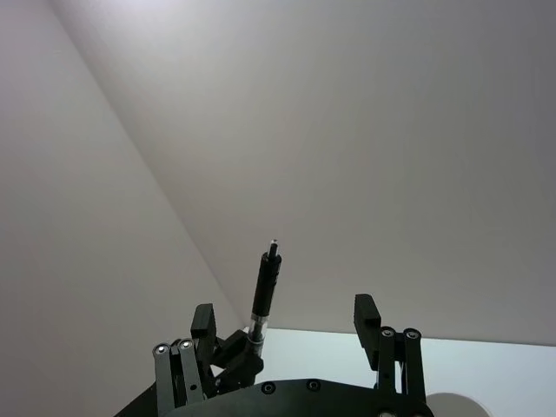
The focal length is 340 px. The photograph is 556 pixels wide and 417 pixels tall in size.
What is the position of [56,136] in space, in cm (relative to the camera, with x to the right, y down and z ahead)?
(-47.2, -15.5, 72.7)

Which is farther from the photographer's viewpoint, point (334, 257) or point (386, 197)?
point (334, 257)

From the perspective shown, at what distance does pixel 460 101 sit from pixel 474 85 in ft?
0.07

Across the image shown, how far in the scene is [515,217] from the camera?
406 mm

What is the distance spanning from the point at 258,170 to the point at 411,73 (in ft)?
1.10

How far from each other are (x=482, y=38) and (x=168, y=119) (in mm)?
614

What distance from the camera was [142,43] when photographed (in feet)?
2.27

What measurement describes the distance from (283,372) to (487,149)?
0.59 m

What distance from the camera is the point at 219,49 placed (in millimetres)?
580

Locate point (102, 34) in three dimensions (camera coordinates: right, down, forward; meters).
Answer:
(-0.396, -0.398, 0.772)

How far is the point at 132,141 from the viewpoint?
846 millimetres

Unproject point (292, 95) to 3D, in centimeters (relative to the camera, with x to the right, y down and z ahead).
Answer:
(2.6, -17.8, 53.3)

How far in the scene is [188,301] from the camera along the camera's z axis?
2.905ft

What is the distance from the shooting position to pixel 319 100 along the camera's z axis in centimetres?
50.7

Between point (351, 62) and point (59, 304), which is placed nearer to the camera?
point (351, 62)

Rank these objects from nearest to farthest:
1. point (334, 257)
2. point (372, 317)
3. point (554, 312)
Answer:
point (372, 317)
point (554, 312)
point (334, 257)

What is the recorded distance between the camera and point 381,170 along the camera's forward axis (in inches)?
19.45

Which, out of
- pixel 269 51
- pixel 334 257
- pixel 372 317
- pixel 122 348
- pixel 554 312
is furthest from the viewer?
pixel 122 348

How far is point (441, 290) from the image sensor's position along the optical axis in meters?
0.52

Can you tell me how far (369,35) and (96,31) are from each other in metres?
0.67

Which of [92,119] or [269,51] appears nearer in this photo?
[269,51]

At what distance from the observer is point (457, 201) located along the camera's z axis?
44.3cm

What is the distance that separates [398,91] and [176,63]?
43.9 centimetres
